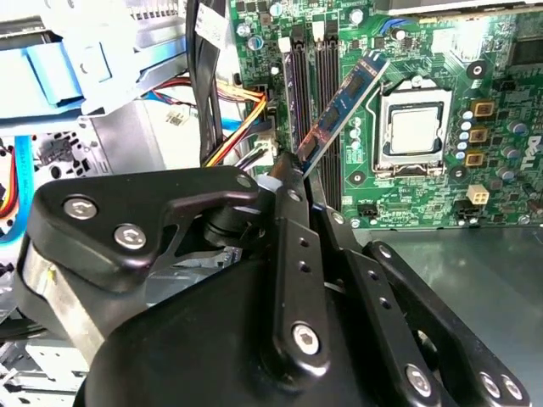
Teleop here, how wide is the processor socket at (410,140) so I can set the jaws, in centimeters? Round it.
around 5 centimeters
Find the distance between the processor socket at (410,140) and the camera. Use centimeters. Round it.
around 24 centimeters
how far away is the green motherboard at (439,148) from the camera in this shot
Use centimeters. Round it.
around 24 centimeters
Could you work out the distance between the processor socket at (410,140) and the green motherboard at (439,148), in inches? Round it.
around 1 inch
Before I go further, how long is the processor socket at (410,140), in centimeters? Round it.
around 7 centimeters
